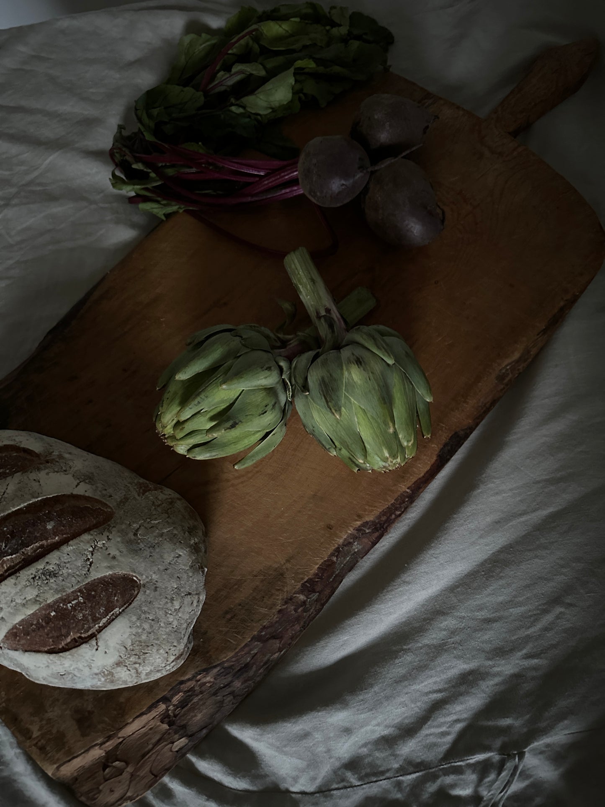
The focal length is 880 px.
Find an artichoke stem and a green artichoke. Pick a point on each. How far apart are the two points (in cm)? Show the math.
Artichoke stem: pixel (315, 298), depth ≈ 61.8 cm
Green artichoke: pixel (356, 383), depth ≈ 56.5 cm
Difference across the image ≈ 6.6 cm
Depth difference = 61.8 - 56.5 = 5.3 cm
Distance = sqrt(difference across the image^2 + depth difference^2) = sqrt(6.6^2 + 5.3^2) = 8.5 cm
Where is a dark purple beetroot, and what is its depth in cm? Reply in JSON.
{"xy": [402, 205], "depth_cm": 62.8}
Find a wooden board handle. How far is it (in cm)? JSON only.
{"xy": [545, 85], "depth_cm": 71.4}
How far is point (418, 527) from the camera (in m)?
0.699
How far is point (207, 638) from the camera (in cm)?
62.9
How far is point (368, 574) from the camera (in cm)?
69.9
